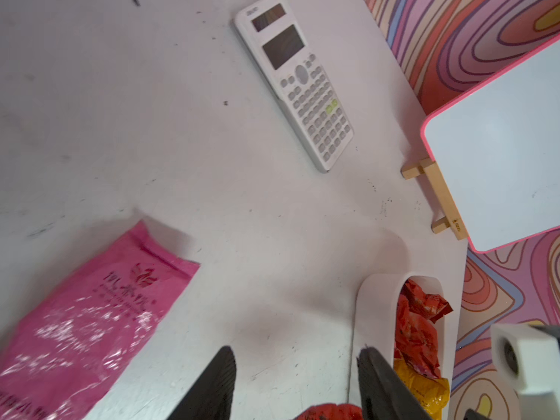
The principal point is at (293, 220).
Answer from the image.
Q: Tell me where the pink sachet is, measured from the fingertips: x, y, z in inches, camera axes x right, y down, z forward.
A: -4.8, 0.5, 1.7
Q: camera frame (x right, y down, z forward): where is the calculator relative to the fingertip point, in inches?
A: -0.3, -8.1, 6.6
